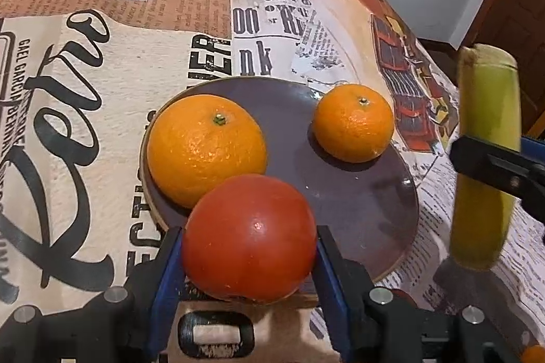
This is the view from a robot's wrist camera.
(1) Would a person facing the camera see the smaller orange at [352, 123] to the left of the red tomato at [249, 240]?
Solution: yes
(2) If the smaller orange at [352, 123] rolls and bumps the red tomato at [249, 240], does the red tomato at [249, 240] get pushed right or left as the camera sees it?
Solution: left
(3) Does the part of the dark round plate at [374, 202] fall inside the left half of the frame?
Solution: no
